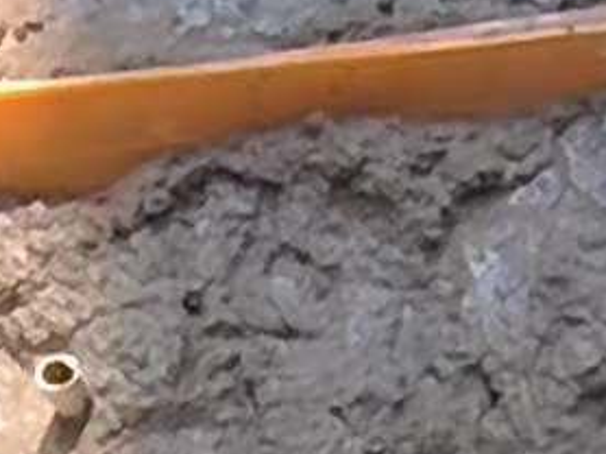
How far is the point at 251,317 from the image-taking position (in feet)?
2.254

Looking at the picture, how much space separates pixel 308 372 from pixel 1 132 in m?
0.199

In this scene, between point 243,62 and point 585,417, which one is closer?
point 585,417

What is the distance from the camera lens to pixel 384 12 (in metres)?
0.764

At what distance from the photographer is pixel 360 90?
28.81 inches

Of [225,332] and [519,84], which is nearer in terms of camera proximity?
[225,332]

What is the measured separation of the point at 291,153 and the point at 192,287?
0.093 m

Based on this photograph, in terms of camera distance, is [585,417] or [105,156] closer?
[585,417]

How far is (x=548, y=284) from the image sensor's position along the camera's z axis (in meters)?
0.685

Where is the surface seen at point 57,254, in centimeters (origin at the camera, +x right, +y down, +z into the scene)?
(-11.7, 1.3, 67.0)

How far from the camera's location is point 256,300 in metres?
0.695

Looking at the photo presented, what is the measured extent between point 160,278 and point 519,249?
0.179m

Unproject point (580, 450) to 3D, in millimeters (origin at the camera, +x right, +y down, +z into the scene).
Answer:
(130, 104, 650)

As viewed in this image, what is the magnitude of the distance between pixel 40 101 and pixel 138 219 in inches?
3.11

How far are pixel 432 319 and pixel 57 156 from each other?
209 millimetres

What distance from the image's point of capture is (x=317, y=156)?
71.7cm

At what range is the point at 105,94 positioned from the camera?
71.5 centimetres

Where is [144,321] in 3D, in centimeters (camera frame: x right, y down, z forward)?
(-7.4, 4.4, 65.4)

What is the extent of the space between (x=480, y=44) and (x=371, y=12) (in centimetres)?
6.5

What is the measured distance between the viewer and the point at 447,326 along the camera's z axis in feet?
2.243

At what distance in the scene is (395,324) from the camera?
68.9cm
